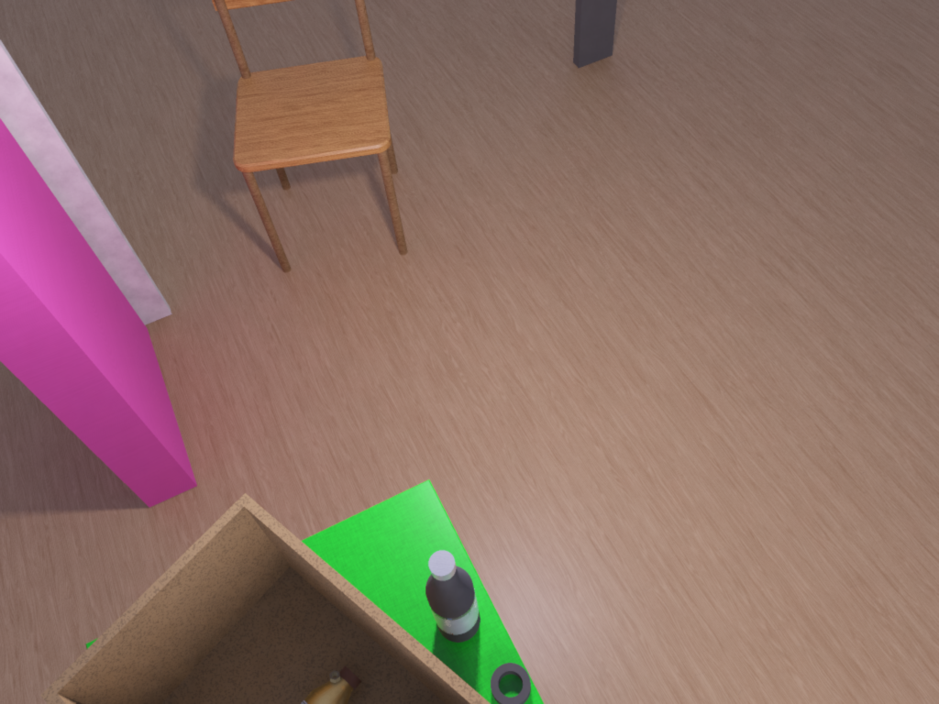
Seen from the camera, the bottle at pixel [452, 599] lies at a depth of 95 centimeters.
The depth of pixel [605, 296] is 241 centimeters.
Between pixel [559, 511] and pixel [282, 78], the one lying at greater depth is pixel [282, 78].
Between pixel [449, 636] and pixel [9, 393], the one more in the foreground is pixel [449, 636].
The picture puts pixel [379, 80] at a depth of 234 centimeters.
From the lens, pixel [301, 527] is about 206 centimeters away.
